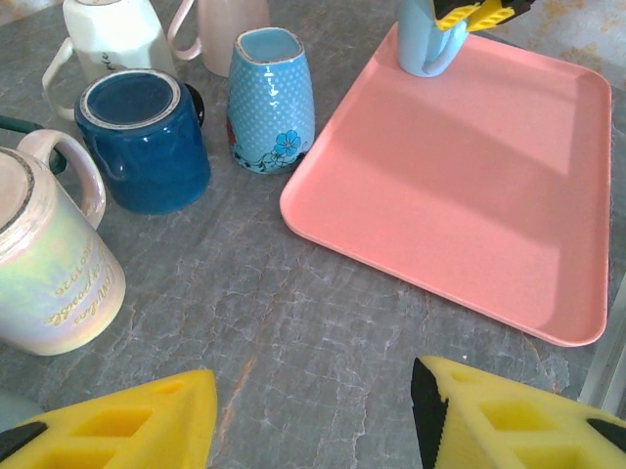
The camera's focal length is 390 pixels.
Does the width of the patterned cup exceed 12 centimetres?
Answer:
no
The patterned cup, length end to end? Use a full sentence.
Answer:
The longest visible dimension of the patterned cup is 12 centimetres.
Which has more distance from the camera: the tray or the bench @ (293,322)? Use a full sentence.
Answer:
Between the bench and the tray, the object deeper in the scene is the tray.
